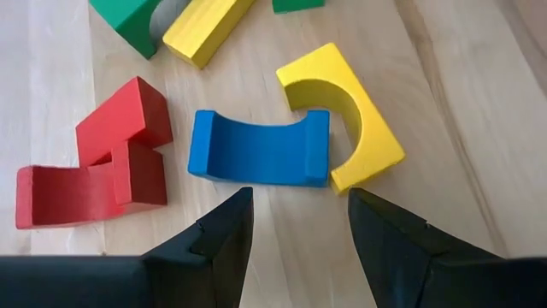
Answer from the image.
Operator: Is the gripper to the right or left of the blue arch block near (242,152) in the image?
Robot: right
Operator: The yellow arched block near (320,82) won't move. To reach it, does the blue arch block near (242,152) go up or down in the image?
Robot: up
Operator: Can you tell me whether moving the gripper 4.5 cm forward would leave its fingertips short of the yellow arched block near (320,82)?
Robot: No
